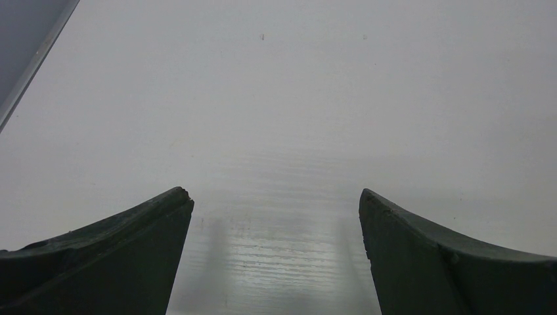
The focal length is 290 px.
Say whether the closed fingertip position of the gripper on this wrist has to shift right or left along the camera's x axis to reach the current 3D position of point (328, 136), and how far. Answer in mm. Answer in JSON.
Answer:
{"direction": "right", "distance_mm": 39}

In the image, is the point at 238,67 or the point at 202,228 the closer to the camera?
the point at 202,228

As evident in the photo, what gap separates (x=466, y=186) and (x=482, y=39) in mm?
147

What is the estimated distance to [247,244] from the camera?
17.8 centimetres

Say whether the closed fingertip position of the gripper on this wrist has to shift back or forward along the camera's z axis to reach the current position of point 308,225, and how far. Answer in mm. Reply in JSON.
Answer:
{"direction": "forward", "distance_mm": 32}

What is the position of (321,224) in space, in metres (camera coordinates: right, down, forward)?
(0.025, 0.040, 0.182)

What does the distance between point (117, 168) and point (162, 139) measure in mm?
37

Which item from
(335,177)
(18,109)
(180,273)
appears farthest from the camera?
(18,109)

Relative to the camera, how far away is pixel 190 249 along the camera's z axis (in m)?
0.18

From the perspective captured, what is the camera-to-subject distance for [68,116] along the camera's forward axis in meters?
0.23

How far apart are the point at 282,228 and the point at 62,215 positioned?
0.486 ft

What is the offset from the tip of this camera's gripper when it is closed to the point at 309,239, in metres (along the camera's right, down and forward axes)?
(0.021, 0.032, 0.029)

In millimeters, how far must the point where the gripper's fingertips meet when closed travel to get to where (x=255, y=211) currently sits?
43

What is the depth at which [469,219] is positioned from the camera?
18.0 centimetres

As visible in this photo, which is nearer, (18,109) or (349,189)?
(349,189)

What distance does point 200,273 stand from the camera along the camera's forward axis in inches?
6.73

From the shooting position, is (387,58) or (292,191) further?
(387,58)

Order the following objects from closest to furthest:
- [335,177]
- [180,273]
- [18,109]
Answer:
1. [180,273]
2. [335,177]
3. [18,109]

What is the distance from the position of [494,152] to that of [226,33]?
237 mm

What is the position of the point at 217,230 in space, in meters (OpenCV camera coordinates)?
(-0.041, 0.045, 0.182)

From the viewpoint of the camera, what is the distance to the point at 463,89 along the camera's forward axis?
22.4cm

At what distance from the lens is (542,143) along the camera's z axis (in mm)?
202

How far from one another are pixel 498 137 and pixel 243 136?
0.19m

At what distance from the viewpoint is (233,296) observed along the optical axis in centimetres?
16.5

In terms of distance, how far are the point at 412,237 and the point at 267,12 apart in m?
0.25

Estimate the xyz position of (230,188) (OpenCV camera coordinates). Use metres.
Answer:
(-0.035, 0.019, 0.194)

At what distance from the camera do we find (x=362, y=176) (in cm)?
19.5
